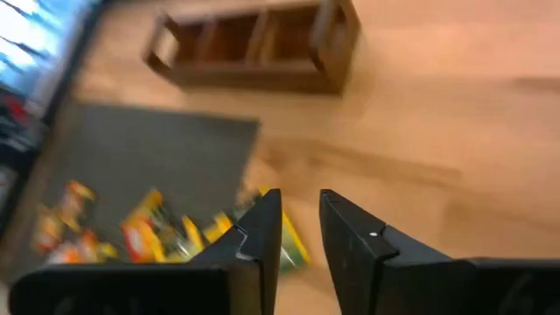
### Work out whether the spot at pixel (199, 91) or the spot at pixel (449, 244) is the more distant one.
The spot at pixel (199, 91)

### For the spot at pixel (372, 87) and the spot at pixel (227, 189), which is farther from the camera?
The spot at pixel (227, 189)

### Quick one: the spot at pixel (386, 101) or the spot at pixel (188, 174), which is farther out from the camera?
The spot at pixel (188, 174)

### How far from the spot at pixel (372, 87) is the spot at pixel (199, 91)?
0.224 meters

